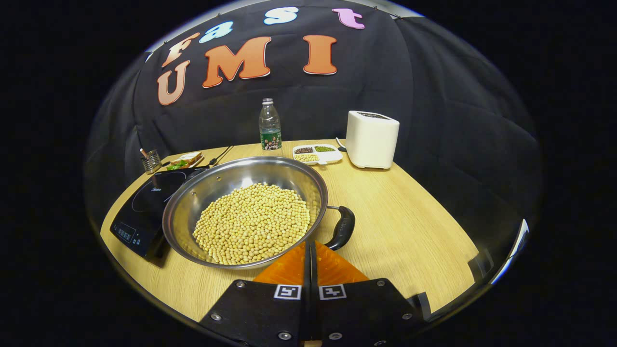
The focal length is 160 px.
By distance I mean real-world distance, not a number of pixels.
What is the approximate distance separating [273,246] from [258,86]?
2.380ft

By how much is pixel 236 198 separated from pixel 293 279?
246 millimetres

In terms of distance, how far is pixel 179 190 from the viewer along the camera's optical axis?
0.698 feet

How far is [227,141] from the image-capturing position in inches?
27.38

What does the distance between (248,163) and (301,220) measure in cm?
18.7

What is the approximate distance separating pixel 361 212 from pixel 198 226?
0.306m

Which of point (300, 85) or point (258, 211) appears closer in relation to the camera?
point (258, 211)

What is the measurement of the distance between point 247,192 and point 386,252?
0.287 meters

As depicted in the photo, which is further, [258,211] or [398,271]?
[258,211]

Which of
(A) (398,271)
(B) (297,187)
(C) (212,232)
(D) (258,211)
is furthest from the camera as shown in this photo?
(B) (297,187)

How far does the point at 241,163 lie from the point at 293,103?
1.618ft

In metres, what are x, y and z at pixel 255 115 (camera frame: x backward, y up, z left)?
(-0.653, 0.334, 0.257)

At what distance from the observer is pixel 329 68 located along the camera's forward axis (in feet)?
1.825

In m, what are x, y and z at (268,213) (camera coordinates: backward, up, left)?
(-0.253, -0.072, 0.070)

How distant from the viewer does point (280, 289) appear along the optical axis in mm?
62

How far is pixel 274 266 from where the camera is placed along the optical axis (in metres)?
0.094

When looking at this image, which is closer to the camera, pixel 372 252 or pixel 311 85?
pixel 372 252

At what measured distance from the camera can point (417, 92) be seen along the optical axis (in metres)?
0.565

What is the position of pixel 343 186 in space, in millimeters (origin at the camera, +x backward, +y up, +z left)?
(-353, -26, -80)

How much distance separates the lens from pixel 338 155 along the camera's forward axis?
0.481 m

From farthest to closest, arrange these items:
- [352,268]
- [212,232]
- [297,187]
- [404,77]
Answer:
[404,77]
[297,187]
[212,232]
[352,268]

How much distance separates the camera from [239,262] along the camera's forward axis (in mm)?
161

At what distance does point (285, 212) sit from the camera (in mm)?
255
